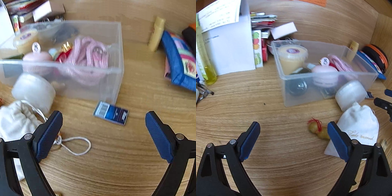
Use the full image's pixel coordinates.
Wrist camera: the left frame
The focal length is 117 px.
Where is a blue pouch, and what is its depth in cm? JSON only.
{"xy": [184, 68], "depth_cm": 17.2}
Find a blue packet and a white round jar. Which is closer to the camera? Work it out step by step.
Blue packet: pixel (111, 113), depth ≈ 16.6 cm
White round jar: pixel (33, 88), depth ≈ 13.2 cm
Depths: 13.2 < 16.6
Answer: white round jar
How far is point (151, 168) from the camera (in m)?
0.12
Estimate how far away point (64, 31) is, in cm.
25.2
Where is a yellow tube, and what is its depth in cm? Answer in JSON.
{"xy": [157, 34], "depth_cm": 25.8}
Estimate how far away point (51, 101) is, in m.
0.15
